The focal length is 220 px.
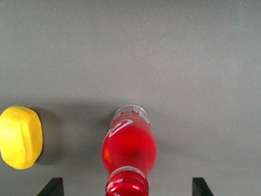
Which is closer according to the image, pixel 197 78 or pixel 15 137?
pixel 15 137

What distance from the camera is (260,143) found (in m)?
0.311

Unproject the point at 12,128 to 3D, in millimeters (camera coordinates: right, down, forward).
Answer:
(-136, 35, 262)

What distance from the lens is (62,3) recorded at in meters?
0.283

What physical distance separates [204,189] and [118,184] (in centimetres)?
4.8

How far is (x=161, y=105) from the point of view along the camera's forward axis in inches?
11.90

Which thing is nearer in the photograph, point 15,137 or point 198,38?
point 15,137

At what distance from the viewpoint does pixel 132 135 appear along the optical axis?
18.4cm

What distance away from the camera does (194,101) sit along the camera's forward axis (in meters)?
0.301

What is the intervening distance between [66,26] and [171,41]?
5.30 inches

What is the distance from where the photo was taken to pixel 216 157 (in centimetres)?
31.4

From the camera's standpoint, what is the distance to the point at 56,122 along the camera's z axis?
0.305 m

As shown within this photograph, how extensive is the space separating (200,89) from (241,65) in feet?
0.205

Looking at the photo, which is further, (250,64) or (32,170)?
(32,170)

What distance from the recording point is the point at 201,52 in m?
0.292

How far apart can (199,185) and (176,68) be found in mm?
194

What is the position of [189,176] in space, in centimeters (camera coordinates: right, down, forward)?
(8.6, 11.5, 31.8)
